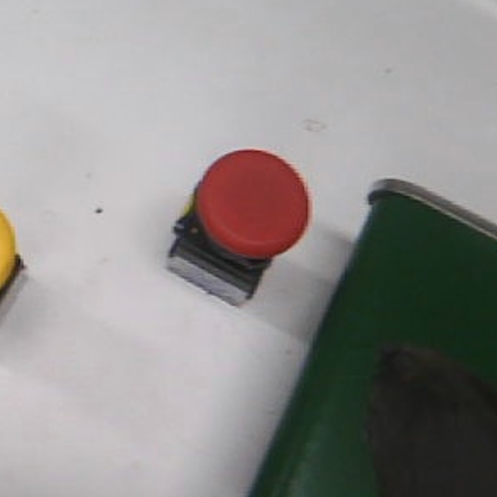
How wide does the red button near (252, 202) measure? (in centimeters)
roughly 3.8 centimeters
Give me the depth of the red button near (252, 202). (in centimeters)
27.7 centimeters from the camera.
